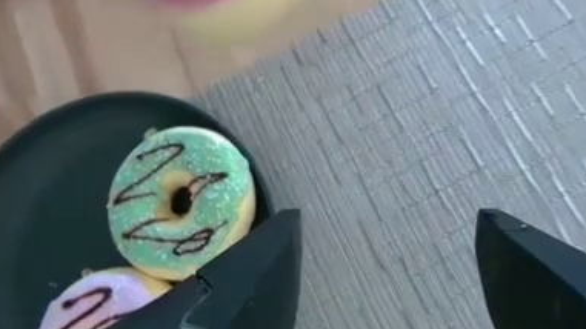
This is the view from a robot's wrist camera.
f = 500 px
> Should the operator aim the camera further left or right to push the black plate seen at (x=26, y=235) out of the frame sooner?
right
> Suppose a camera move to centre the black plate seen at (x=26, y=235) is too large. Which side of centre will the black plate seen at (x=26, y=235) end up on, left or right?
right
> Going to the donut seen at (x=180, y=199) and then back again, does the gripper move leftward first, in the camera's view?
yes
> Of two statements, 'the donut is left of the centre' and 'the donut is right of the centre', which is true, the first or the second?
the first
